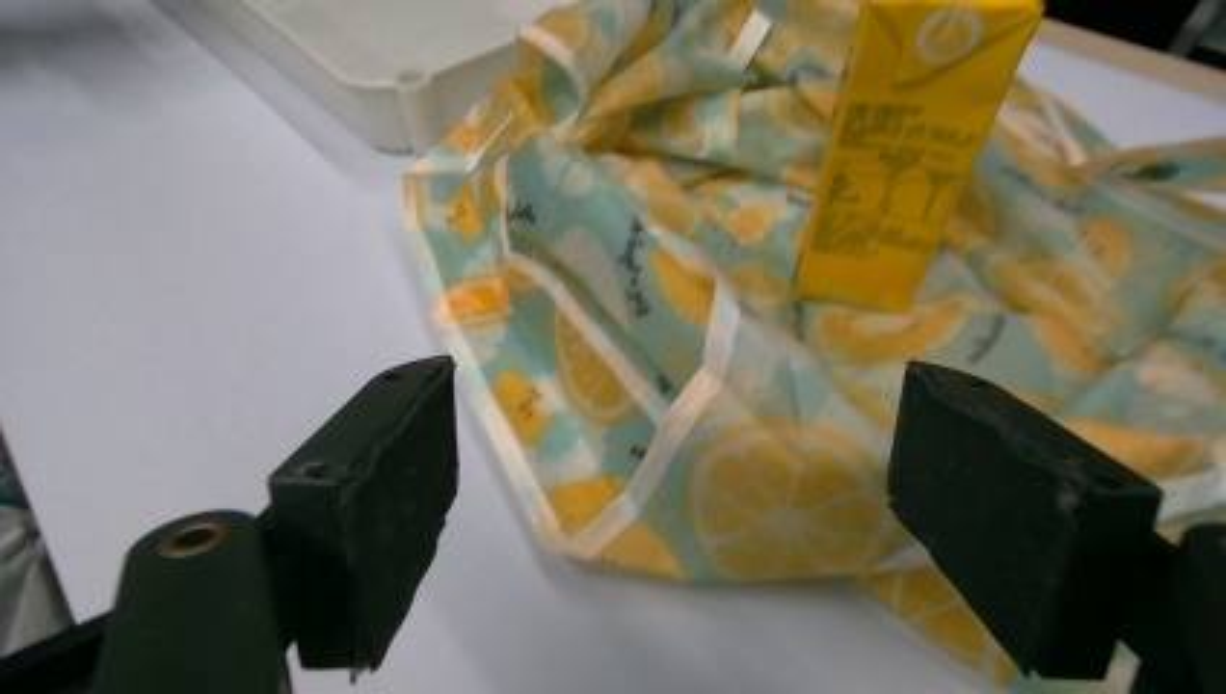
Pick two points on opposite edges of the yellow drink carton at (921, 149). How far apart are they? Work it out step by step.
True size ≈ 4.0 cm
Opposite edges: (834, 127), (971, 162)
Size in pixels = √((971 − 834)² + (162 − 127)²) = 141 px
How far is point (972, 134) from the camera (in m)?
0.173
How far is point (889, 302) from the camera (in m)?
0.223
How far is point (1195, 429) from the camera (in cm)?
13.5
